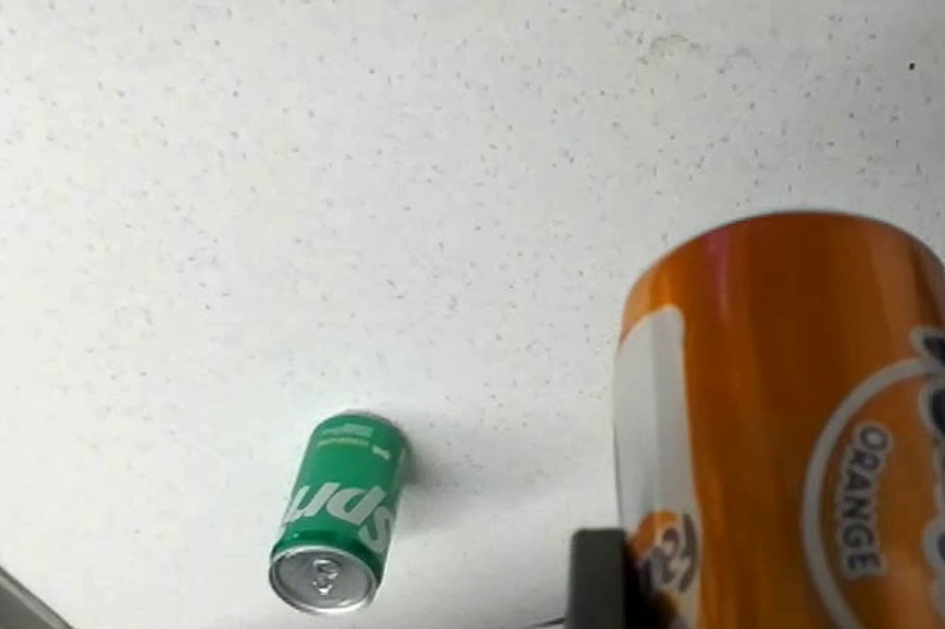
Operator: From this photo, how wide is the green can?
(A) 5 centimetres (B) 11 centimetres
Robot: A
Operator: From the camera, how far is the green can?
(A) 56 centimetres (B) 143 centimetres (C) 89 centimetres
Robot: A
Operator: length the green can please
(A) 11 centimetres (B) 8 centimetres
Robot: A
